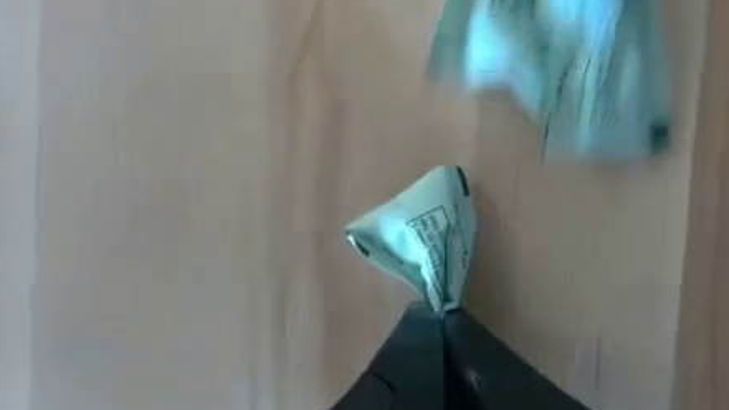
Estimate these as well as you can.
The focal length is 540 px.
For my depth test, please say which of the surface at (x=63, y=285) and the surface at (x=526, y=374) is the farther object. The surface at (x=63, y=285)
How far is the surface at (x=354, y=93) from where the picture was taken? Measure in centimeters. 10.4 cm
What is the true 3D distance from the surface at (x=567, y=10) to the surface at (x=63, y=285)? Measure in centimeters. 11.0 cm
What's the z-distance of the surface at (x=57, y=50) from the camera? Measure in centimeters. 10.9 cm
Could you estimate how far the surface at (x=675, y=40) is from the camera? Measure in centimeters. 10.0 cm
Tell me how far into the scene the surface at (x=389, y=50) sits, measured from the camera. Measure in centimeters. 10.4 cm
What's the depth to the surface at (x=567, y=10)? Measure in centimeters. 9.7 cm
